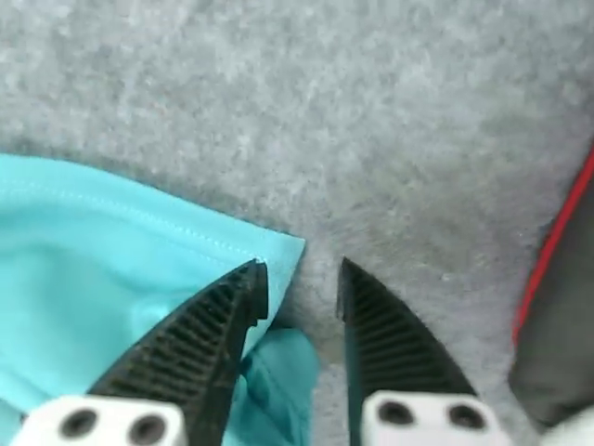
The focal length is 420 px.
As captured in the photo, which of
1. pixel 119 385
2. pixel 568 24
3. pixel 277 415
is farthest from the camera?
pixel 277 415

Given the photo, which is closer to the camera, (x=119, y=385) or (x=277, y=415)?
(x=119, y=385)

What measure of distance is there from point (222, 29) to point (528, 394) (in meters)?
0.130

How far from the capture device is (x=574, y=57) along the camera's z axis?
0.376 feet

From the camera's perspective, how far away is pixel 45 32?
0.388 ft

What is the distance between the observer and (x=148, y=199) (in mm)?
132

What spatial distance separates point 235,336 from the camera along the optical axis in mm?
104

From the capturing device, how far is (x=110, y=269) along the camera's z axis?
0.136 meters

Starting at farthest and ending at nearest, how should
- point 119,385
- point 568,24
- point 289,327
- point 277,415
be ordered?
point 289,327 > point 277,415 > point 568,24 > point 119,385

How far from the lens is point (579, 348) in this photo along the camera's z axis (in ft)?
0.354

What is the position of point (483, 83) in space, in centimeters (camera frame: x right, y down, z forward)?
(5.3, -3.8, 11.8)

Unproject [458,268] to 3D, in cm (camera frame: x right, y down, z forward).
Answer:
(5.6, 1.7, 14.3)

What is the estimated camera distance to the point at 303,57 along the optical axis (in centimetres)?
11.8

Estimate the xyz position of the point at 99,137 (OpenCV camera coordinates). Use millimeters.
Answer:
(-59, -25, 130)

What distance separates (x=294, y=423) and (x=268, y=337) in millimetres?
29

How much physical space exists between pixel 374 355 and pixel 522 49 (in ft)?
0.297

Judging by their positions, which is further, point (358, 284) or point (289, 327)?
point (289, 327)

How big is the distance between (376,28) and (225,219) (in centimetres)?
7.1

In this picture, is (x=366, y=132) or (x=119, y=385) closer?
(x=119, y=385)

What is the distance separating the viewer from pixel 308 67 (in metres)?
0.119

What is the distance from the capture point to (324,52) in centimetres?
11.7
